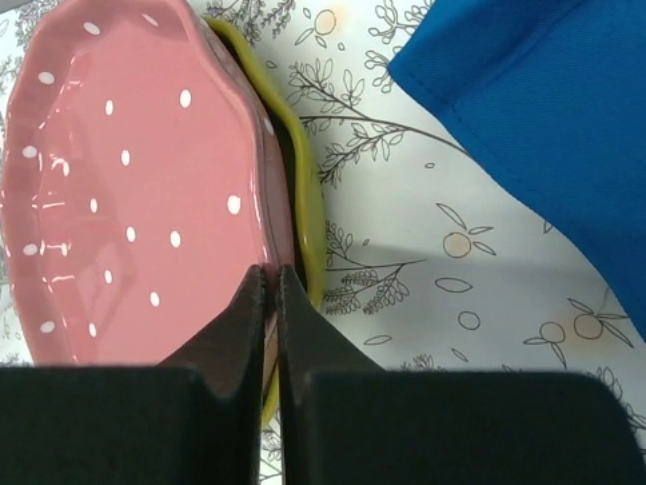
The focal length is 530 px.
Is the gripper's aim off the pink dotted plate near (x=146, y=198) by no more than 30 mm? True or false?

false

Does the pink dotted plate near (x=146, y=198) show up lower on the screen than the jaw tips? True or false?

false

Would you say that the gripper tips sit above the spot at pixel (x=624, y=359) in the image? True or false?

true

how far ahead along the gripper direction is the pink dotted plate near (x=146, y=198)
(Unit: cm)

5.7 cm

